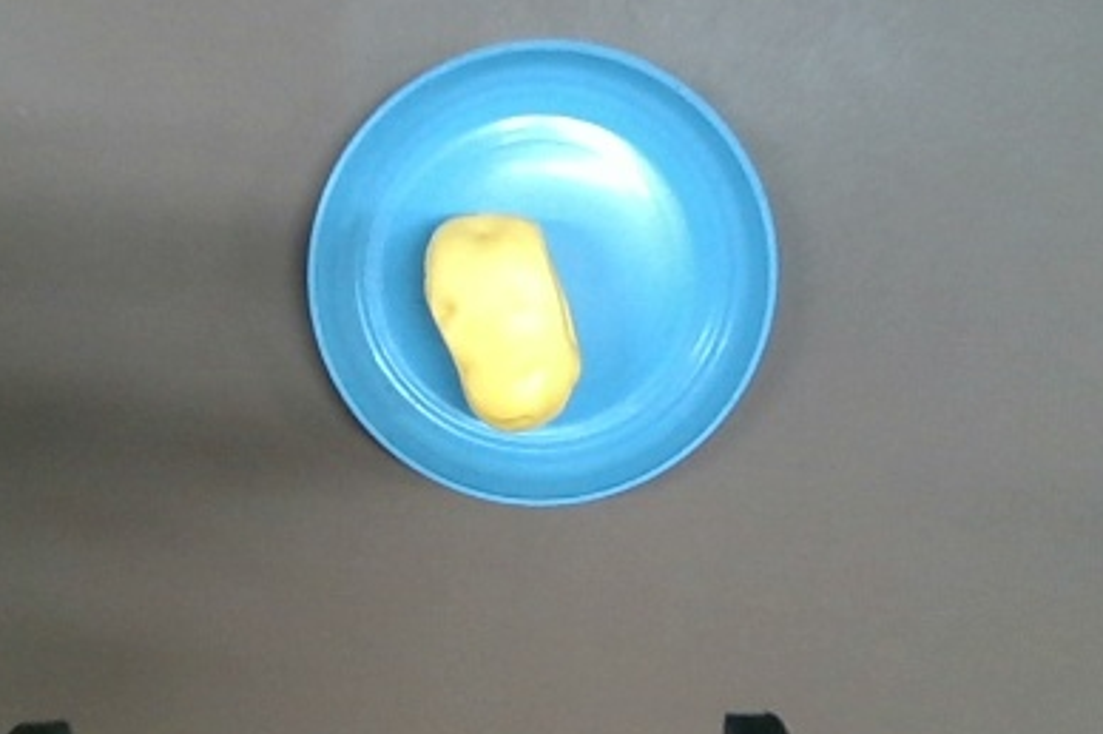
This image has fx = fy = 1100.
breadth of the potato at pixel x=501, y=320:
5 centimetres.
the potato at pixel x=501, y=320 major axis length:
9 centimetres.
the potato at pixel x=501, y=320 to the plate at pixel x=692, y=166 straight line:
10 centimetres.
